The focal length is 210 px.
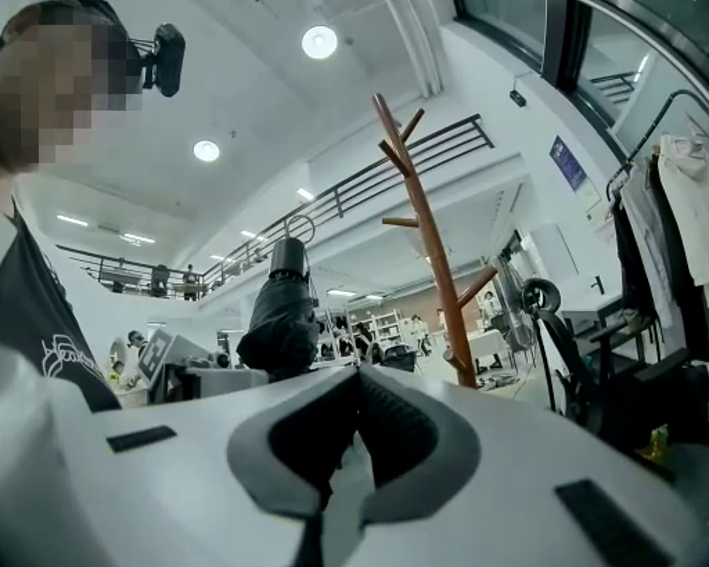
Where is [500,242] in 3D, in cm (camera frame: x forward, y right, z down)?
(436.5, 353.0, -93.7)

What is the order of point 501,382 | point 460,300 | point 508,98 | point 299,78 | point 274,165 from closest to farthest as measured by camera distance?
point 460,300, point 508,98, point 501,382, point 299,78, point 274,165

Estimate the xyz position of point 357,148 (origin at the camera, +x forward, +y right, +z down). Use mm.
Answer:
(3393, 54, -2476)

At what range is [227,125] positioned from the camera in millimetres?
3318

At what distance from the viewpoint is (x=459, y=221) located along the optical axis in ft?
11.068

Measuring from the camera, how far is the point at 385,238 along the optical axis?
3.036m

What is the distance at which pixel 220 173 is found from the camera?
4.318 m

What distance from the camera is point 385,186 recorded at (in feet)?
9.832

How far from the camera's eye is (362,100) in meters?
3.419

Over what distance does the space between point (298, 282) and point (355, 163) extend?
378.7 cm

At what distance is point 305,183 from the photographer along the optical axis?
4.737 meters

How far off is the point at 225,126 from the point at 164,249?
5.617 metres

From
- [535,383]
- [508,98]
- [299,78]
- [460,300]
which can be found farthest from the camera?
[299,78]

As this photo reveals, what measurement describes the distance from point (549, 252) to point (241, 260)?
543.5cm

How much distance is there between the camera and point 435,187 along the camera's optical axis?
2383 mm

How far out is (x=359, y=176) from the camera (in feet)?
10.567

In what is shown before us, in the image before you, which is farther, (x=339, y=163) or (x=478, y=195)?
(x=339, y=163)

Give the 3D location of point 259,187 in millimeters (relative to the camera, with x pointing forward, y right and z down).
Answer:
(4762, -2444, -2423)

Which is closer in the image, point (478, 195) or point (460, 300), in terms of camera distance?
point (460, 300)

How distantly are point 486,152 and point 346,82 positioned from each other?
316.4 cm

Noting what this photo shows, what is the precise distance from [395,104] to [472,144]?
176.3cm

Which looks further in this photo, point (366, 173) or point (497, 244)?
point (497, 244)

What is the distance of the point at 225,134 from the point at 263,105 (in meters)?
1.093
